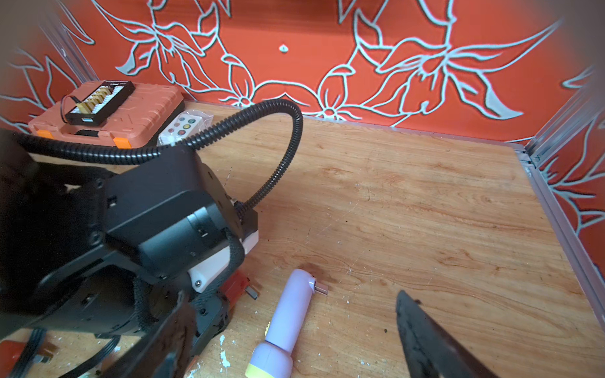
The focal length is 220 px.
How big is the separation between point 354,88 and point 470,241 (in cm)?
36.7

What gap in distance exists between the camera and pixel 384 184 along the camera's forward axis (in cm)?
43.4

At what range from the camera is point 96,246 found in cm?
10.4

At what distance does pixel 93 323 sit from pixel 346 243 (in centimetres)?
30.3

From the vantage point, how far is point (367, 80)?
1.651ft

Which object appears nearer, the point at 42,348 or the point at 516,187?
the point at 42,348

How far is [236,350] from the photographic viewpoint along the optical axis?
0.274m

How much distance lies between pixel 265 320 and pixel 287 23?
0.516 m

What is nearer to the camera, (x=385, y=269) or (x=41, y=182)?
(x=41, y=182)

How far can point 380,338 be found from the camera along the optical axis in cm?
28.4

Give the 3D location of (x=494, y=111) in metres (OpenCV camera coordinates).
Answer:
(0.414, -0.156, 0.490)

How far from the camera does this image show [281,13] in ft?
1.475

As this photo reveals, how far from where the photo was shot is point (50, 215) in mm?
112

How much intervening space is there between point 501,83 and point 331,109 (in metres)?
0.343

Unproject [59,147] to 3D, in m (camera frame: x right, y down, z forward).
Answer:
(-0.141, -0.022, 0.122)

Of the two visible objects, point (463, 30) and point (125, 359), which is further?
point (463, 30)

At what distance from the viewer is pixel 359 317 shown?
0.298 metres

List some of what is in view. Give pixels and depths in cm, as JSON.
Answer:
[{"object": "purple flashlight", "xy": [286, 322], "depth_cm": 26.1}]
